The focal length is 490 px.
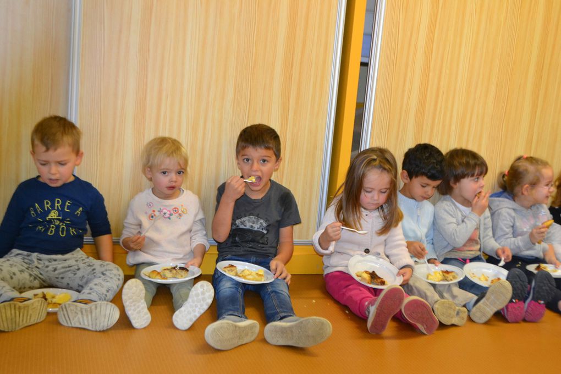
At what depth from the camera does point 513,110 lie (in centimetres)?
302

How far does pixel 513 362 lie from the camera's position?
1870 mm

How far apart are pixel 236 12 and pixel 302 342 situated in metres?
1.62

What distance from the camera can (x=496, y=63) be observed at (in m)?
2.94

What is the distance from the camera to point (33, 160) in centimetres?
229

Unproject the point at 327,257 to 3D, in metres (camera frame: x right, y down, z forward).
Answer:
(0.23, 0.35, 2.43)

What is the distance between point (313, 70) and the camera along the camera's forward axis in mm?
2609

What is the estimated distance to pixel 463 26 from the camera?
284 centimetres

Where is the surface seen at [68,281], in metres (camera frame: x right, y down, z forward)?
(-0.88, 0.39, 2.03)

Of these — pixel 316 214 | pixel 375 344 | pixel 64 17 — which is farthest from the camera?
pixel 316 214

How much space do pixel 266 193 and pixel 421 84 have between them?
1.18 meters

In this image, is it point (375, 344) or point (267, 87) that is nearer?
point (375, 344)

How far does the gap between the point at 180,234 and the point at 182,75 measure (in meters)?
0.78

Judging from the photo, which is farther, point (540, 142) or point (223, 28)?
point (540, 142)

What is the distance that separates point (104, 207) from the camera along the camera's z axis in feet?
7.30

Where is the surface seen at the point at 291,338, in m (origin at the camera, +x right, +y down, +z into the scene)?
(0.04, 0.54, 1.75)

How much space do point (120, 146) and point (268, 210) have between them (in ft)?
2.57

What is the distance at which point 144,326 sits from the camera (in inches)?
72.9

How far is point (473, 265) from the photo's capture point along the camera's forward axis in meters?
2.51

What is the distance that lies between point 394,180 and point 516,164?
3.45ft

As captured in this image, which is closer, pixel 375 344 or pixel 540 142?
pixel 375 344

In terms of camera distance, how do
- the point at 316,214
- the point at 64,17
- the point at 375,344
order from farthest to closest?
the point at 316,214 > the point at 64,17 > the point at 375,344

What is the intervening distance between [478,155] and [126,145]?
1854mm
